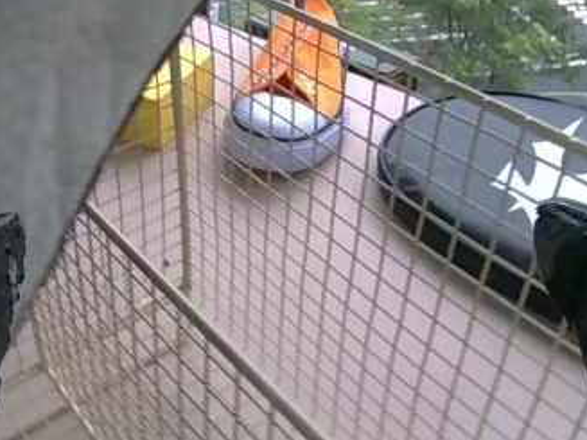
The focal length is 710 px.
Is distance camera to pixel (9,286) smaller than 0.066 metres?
No

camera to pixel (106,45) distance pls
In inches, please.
Roughly 5 inches

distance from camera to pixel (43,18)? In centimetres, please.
Roughly 10 centimetres

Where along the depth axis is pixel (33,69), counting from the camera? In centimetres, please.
Roughly 11 centimetres

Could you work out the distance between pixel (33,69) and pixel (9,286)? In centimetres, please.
Roughly 4 centimetres

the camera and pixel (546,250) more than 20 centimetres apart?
No

